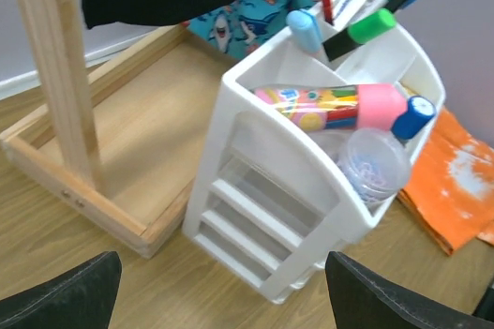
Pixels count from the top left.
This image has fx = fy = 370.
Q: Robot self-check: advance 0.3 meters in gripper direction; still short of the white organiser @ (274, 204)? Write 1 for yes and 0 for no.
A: 0
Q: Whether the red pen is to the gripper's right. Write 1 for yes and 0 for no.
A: 1
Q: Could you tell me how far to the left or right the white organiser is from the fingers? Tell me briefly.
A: From here, 0.043 meters to the right.
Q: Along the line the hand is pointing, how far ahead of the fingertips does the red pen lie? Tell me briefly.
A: That'd be 0.306 meters.
